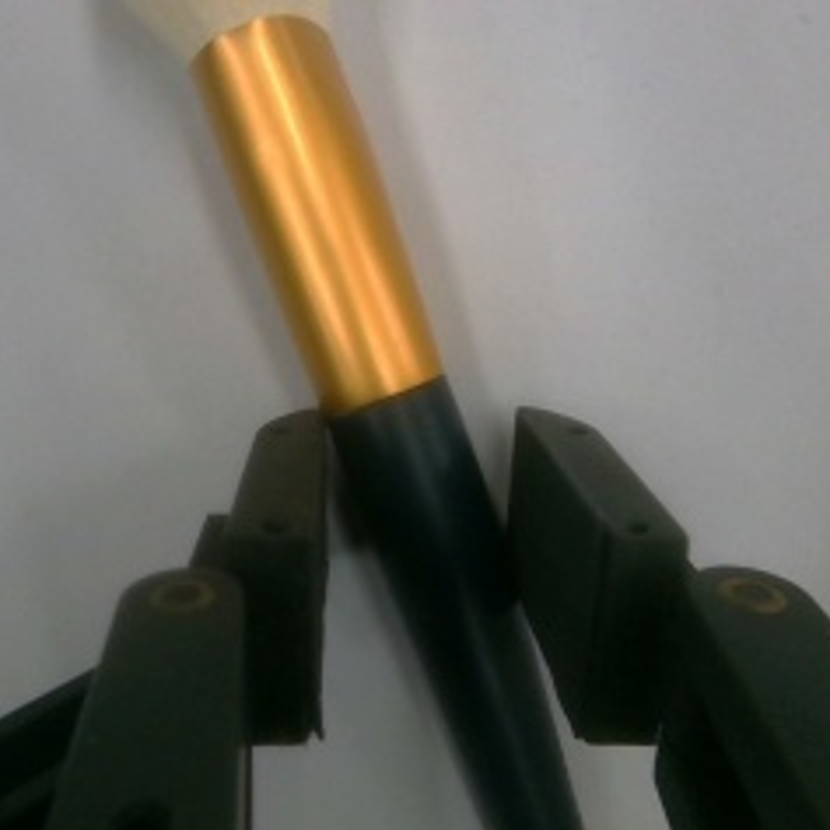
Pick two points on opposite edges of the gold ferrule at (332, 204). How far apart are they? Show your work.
Physical span ≈ 1.5 cm
Endpoints: (255, 233), (383, 186)
Span in pixels = √((383 - 255)² + (233 - 186)²) = 136 px
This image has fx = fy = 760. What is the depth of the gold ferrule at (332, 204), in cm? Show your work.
Depth = focal length · physical span / span in pixels = 760 · 1.5 / 136 = 8.4 cm
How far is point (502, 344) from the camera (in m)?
0.110
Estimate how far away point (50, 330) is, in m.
0.109
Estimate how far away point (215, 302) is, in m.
0.109
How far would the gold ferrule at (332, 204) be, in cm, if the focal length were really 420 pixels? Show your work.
Depth = focal length · physical span / span in pixels = 420 · 1.5 / 136 = 4.6 cm
